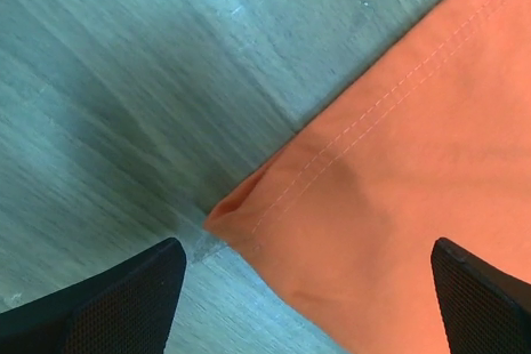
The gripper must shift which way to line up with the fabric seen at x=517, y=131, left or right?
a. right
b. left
a. right
